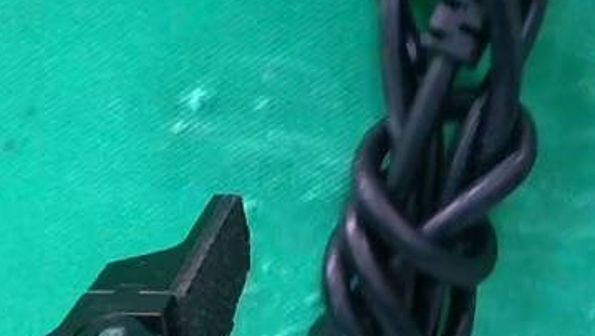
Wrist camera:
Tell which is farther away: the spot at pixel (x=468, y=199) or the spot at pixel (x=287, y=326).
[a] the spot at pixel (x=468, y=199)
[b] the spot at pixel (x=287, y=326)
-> [b]
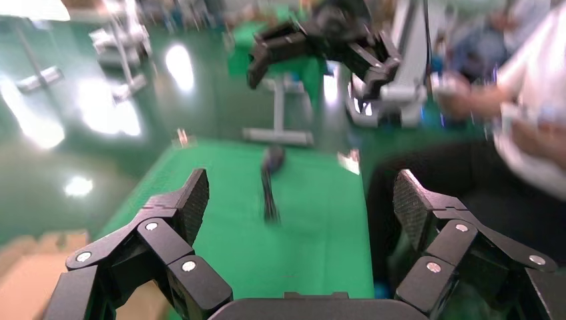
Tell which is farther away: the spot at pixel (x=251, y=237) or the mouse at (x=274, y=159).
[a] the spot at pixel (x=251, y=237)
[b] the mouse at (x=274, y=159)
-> [b]
